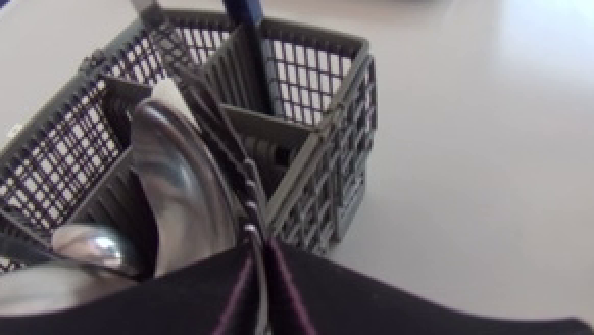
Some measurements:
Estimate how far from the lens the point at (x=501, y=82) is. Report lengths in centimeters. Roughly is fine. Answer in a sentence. The point at (x=501, y=82) lies at roughly 36 centimeters from the camera.
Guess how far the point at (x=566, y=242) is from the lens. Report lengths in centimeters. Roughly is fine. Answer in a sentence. Measured from the camera, the point at (x=566, y=242) is 26 centimeters away.
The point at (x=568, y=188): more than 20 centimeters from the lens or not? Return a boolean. True
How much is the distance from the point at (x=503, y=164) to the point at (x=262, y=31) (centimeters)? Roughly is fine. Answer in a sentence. The 3D distance between the point at (x=503, y=164) and the point at (x=262, y=31) comes to 19 centimeters.
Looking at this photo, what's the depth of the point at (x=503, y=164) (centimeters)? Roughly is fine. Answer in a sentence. The range from the camera to the point at (x=503, y=164) is 31 centimeters.
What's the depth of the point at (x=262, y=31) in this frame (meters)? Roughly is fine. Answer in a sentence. The point at (x=262, y=31) lies at roughly 0.25 meters from the camera.
